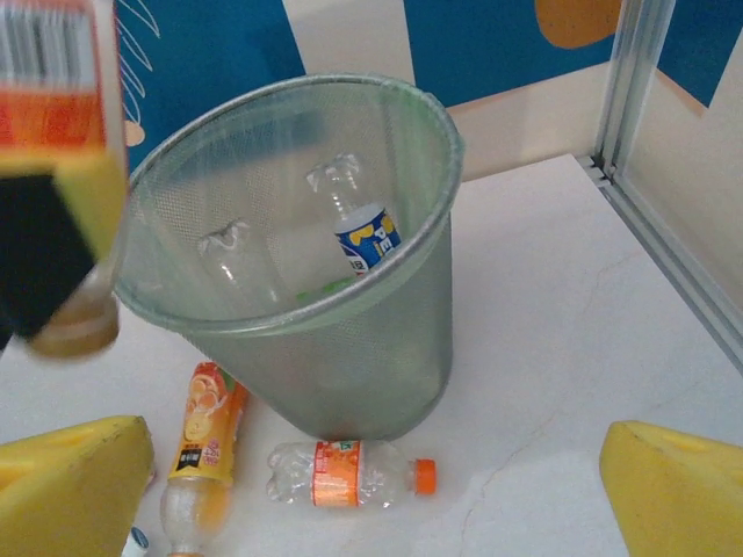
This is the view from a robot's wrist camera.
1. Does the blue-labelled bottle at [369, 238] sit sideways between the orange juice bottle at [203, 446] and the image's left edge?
no
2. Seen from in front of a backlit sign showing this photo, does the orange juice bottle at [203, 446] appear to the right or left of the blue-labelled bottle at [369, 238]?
left
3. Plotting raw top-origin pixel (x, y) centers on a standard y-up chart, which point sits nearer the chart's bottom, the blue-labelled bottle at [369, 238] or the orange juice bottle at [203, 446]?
the blue-labelled bottle
